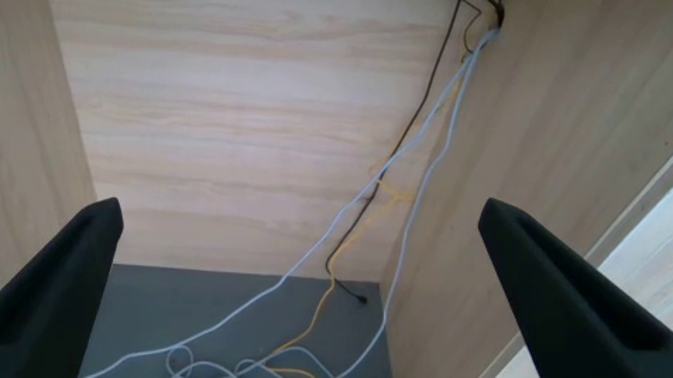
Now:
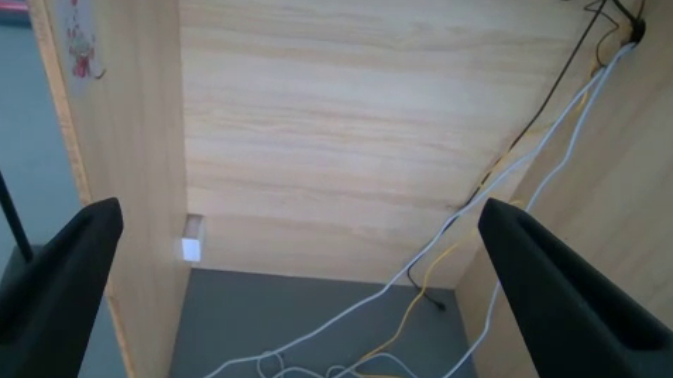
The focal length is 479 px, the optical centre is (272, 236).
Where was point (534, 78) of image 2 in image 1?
[413, 66]
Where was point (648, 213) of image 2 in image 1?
[503, 198]
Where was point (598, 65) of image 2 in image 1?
[467, 51]
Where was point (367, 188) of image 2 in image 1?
[270, 180]
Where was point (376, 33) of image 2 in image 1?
[246, 22]
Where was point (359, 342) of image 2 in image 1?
[273, 335]
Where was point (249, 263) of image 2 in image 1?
[169, 257]
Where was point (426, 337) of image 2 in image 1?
[343, 332]
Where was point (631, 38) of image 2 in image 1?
[497, 24]
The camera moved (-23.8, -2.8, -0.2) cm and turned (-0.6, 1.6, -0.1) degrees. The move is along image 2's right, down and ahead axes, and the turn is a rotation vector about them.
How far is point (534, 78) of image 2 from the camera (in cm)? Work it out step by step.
In image 1: (413, 66)
Lens distortion: small
With the camera's turn undone = (413, 66) rotated by (0.6, -1.6, 0.1) degrees = (399, 62)
Parallax in x = 399 - 534 = -135 px
Pixels from centre = 399 - 272 = 127 px
Depth = (focal length * move right - pixels from centre * move ahead) / parallax = (479 * (-23.8) - 127 * (-0.2)) / (-135) = (-11400.2 - (-25.4)) / (-135) = -11374.8 / (-135) = 84.3 cm
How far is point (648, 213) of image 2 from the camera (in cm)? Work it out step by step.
In image 1: (503, 198)
Lens distortion: small
With the camera's turn undone = (503, 198) rotated by (0.6, -1.6, 0.1) degrees = (487, 194)
Parallax in x = 487 - 648 = -161 px
Pixels from centre = 487 - 272 = 215 px
Depth = (focal length * move right - pixels from centre * move ahead) / parallax = (479 * (-23.8) - 215 * (-0.2)) / (-161) = (-11400.2 - (-43)) / (-161) = -11357.2 / (-161) = 70.5 cm
